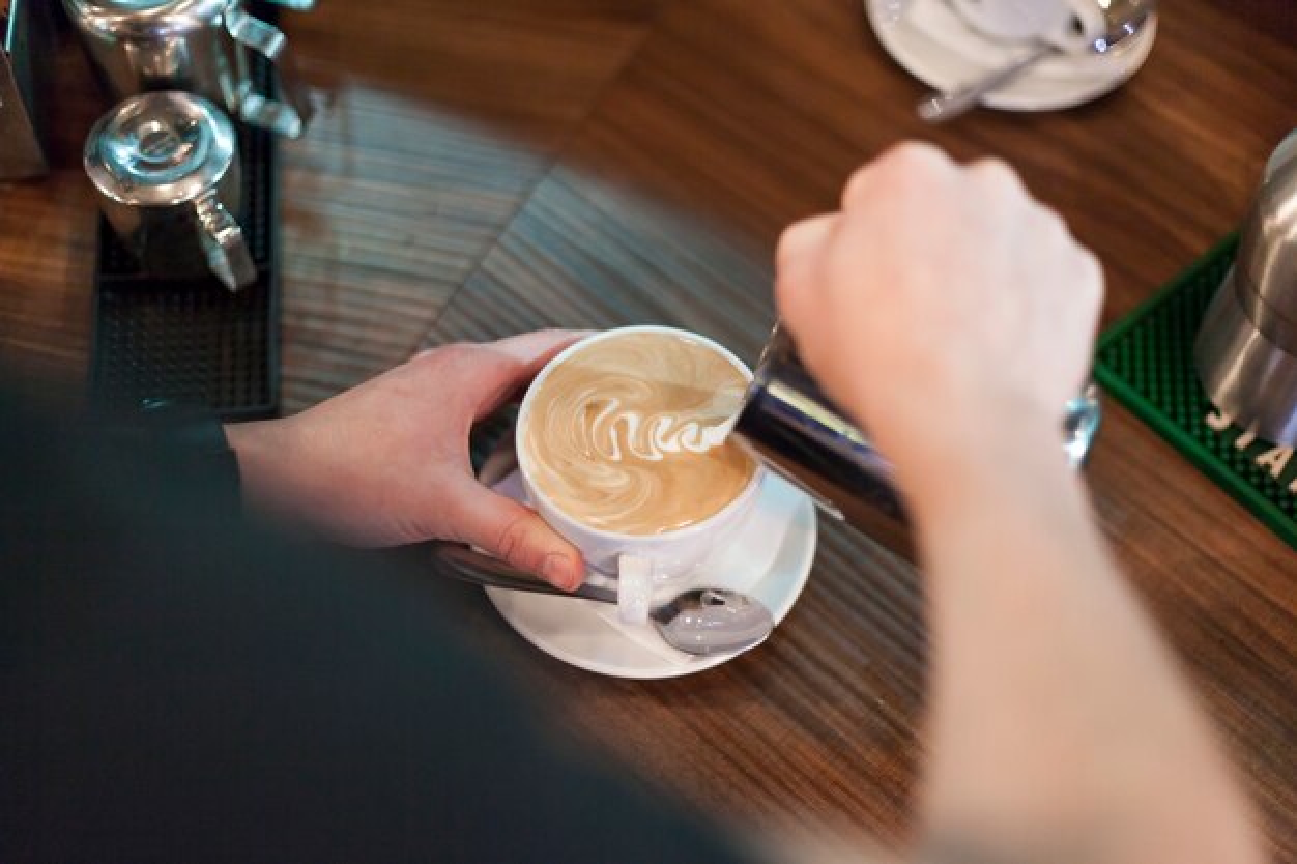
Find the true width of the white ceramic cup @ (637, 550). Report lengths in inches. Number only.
3.3
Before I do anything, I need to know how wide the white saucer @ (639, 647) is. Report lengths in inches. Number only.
4.7
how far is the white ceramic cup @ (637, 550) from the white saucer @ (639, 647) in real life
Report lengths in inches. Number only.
2.0
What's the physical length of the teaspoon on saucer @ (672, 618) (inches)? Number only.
5.3
